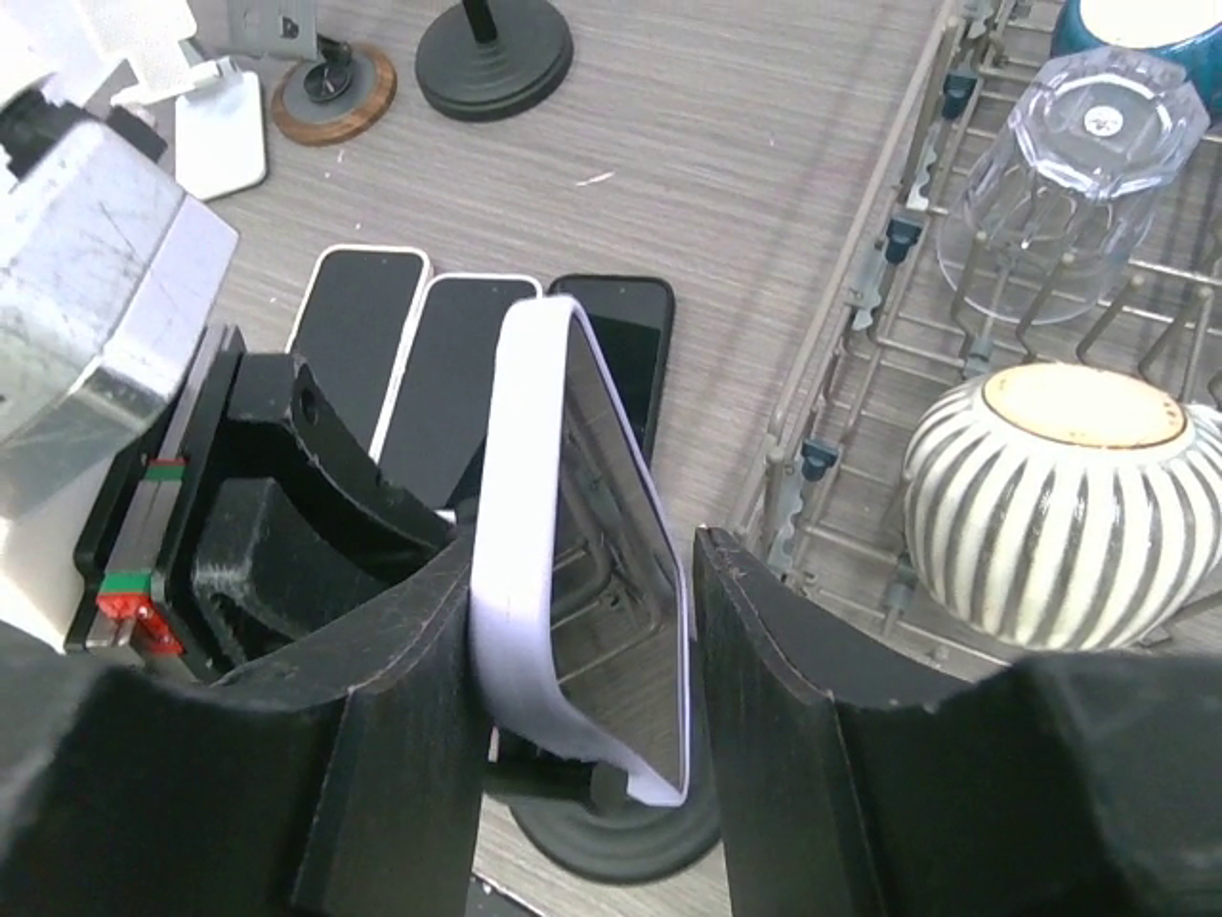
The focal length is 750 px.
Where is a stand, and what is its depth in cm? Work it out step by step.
Location: (493, 58)
Opposite edges: (417, 61), (571, 61)
Size in pixels = 571 - 417 = 154 px
Physical size ≈ 10.9 cm
Distance from the camera = focal length * physical size / size in pixels = 750 * 10.9 / 154 = 53.1 cm
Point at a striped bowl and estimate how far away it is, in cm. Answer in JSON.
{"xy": [1062, 497], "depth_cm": 22.0}
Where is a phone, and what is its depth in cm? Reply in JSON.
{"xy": [608, 597], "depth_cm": 16.0}
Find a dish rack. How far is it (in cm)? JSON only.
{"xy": [881, 304], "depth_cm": 32.2}
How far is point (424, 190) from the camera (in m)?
0.489
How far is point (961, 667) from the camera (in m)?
0.332
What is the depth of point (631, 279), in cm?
42.6
